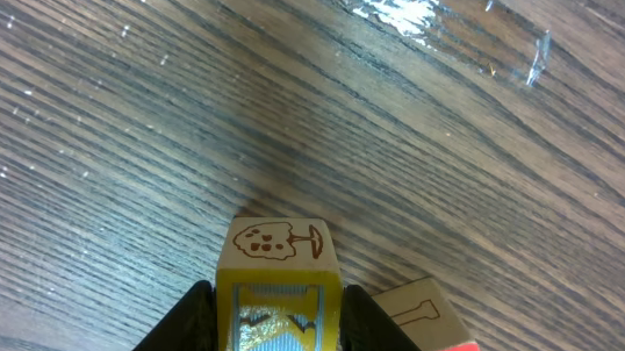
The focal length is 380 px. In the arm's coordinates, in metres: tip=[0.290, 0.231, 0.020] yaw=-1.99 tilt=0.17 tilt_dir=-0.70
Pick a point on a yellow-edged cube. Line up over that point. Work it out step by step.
Yellow-edged cube: pixel (280, 287)
Where the gripper would land: (287, 303)
Offset right in the image ≈ -0.002 m
Offset up in the image ≈ 0.007 m
Image right, in the arm's axes = (cos(yaw), sin(yaw)) = (cos(-1.99), sin(-1.99)) = (-0.407, -0.913)
Image up, in the arm's axes = (-sin(yaw), cos(yaw)) = (0.913, -0.407)
Move = offset right × image right + offset up × image up = -0.002 × (-0.407, -0.913) + 0.007 × (0.913, -0.407) = (0.007, -0.001) m
New position = tip + move = (0.290, 0.231) + (0.007, -0.001) = (0.297, 0.230) m
Length of the move = √(0.007² + (-0.001)²) = 0.007 m
Lined up already (within 0.02 m)? 0.007 < 0.02, so yes
